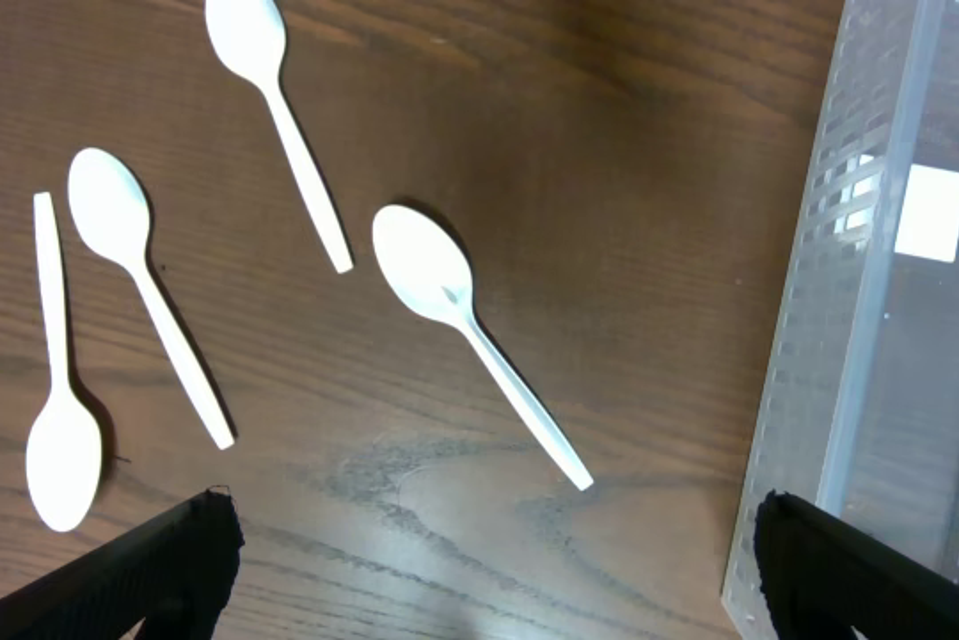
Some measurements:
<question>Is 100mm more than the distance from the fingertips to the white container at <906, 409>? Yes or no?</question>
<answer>no</answer>
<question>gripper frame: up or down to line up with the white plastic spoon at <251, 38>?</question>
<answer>up</answer>
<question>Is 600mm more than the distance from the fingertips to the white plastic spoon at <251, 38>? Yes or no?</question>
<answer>yes</answer>
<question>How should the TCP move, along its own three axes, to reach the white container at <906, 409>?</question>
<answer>right by 206mm; down by 92mm; forward by 164mm</answer>
